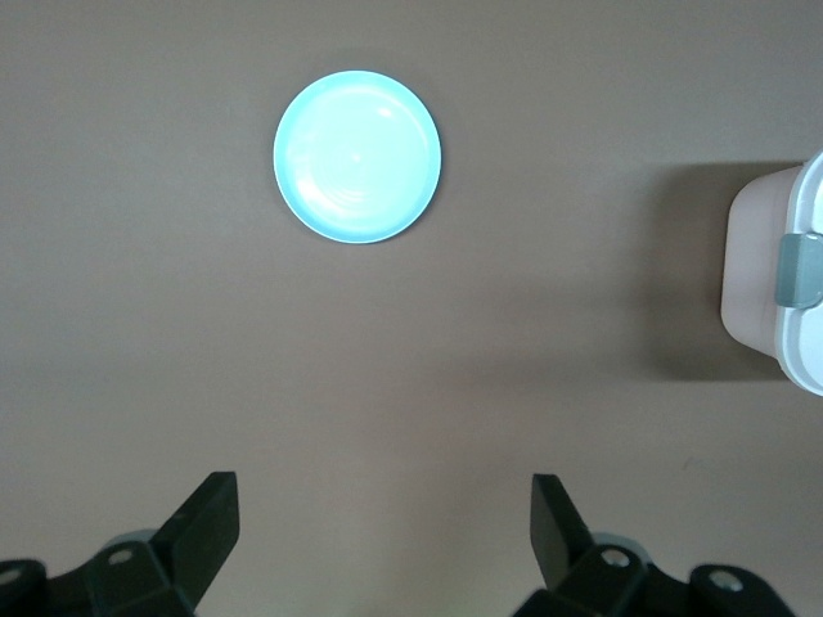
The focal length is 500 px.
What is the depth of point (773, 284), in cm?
47.2
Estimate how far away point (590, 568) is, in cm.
10.2
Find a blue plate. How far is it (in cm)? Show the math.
Position in the image: (358, 157)
Endpoints: (356, 71), (356, 242)
Size in pixels = 242 − 71 = 171 px
Actual size ≈ 18.5 cm
Distance from the camera = focal length × actual size ÷ size in pixels = 500 × 18.5 ÷ 171 = 54.1 cm
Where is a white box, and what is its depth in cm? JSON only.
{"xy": [786, 277], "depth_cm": 43.6}
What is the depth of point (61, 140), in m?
0.56
